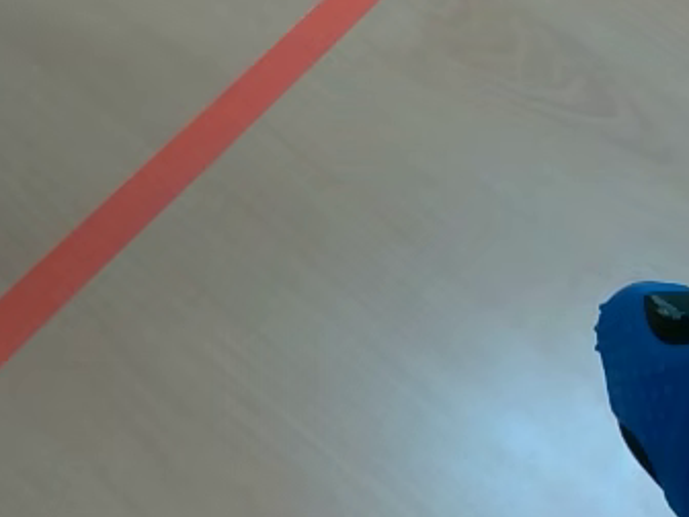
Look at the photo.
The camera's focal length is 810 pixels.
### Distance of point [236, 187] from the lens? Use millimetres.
335

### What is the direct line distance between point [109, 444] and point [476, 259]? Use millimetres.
160

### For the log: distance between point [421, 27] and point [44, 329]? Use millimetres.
216

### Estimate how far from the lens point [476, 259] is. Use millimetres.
331

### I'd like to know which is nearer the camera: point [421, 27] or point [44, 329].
point [44, 329]

